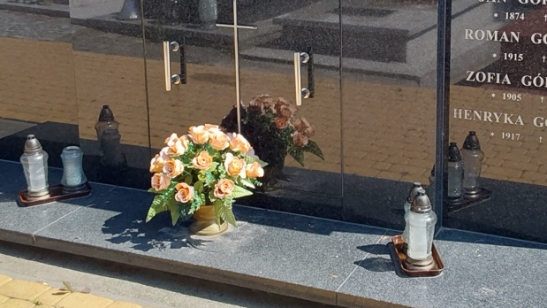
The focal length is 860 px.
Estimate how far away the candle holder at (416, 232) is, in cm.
296.8
